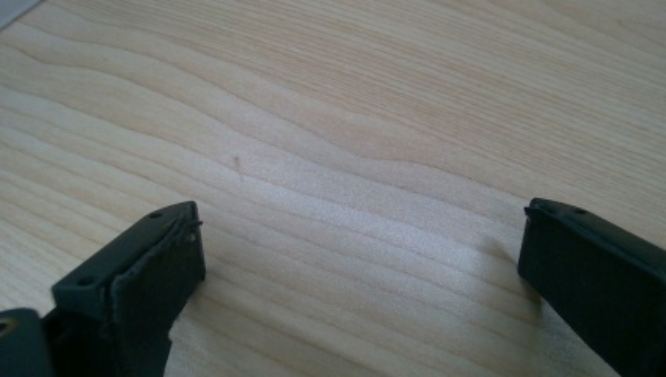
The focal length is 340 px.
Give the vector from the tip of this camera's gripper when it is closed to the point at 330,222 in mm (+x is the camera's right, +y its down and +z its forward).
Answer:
(-9, 4, -7)

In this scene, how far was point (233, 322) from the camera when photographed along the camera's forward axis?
0.092 metres

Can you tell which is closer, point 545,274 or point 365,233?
point 545,274

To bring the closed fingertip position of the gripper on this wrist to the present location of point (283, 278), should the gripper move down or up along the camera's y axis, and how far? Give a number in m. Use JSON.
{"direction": "down", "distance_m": 0.019}

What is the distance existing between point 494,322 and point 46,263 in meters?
0.129

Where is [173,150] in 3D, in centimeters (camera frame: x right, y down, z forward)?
(-5.5, -1.3, 11.7)

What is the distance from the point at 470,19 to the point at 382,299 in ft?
0.413

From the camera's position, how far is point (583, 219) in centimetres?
7.1

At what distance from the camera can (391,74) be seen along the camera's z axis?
0.133 metres

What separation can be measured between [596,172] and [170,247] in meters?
0.130

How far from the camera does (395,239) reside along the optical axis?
0.103 m

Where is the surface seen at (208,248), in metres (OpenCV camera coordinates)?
(-0.037, 0.018, 0.102)

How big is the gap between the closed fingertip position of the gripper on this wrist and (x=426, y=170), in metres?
0.026

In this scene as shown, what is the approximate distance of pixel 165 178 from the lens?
0.368 feet

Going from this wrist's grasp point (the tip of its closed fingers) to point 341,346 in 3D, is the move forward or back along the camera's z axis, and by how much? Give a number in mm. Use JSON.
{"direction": "back", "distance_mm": 23}

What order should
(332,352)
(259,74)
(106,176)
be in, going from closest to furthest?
(332,352) < (106,176) < (259,74)

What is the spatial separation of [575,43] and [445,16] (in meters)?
0.055

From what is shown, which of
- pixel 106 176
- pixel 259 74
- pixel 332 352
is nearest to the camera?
pixel 332 352

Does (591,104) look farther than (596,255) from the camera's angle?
Yes

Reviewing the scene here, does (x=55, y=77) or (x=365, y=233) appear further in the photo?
(x=55, y=77)

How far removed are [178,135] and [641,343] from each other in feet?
0.431

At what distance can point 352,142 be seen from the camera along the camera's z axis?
11.9cm

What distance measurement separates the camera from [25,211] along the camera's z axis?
0.107 meters

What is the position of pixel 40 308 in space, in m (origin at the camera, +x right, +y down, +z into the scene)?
(-0.081, 0.033, 0.094)

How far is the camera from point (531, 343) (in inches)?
3.55

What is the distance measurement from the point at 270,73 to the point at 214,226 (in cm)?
6.5

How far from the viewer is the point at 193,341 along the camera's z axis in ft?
0.296
